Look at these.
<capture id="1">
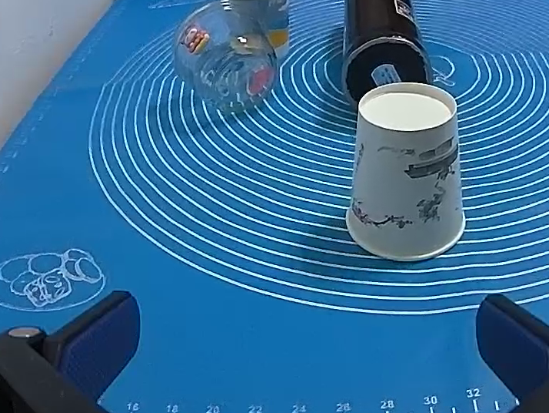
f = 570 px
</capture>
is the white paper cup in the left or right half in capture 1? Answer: right
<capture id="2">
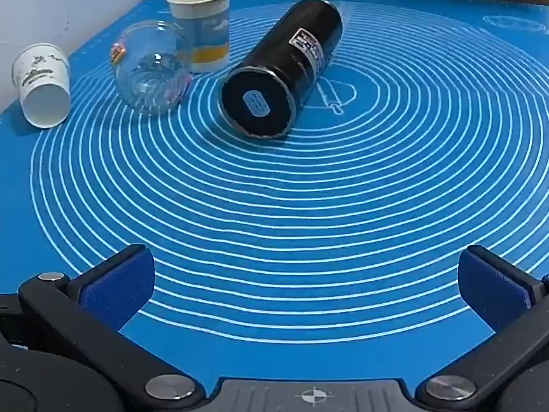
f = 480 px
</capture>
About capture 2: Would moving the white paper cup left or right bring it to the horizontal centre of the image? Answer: right
